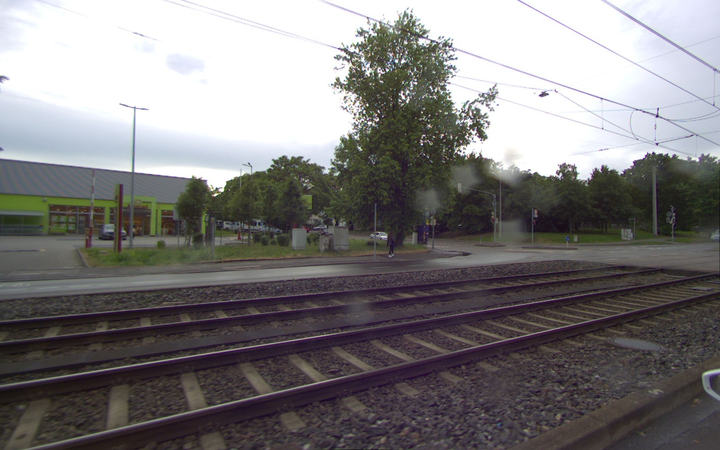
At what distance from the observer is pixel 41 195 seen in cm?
4059

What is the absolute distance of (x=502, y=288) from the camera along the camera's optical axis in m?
10.1

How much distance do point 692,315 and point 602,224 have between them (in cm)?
5512

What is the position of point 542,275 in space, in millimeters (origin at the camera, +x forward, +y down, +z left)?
(13223, 1639, -6446)

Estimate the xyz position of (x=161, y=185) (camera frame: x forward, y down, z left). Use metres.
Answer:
(48.23, -5.32, 26.23)

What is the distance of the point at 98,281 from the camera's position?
10820mm

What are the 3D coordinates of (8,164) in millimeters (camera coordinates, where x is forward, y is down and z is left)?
(38884, -6426, 37262)

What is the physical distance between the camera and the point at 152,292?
8178 mm

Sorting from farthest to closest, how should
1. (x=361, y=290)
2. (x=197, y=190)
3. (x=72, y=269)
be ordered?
1. (x=197, y=190)
2. (x=72, y=269)
3. (x=361, y=290)

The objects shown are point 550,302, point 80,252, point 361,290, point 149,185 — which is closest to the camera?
point 550,302

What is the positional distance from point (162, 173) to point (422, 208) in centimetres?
3782

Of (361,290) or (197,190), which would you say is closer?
(361,290)

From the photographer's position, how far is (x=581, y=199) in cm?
5069

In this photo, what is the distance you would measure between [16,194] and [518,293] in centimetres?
5091

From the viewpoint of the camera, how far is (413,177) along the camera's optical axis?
2324 centimetres

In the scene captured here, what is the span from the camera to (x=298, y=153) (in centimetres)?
6898

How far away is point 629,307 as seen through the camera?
8241 millimetres

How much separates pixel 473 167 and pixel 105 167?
52116 millimetres

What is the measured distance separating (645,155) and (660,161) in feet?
7.72

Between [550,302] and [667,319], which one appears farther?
[550,302]

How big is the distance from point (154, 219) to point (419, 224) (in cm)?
3564

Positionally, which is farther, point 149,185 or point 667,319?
point 149,185

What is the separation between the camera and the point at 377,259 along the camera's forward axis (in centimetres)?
1968
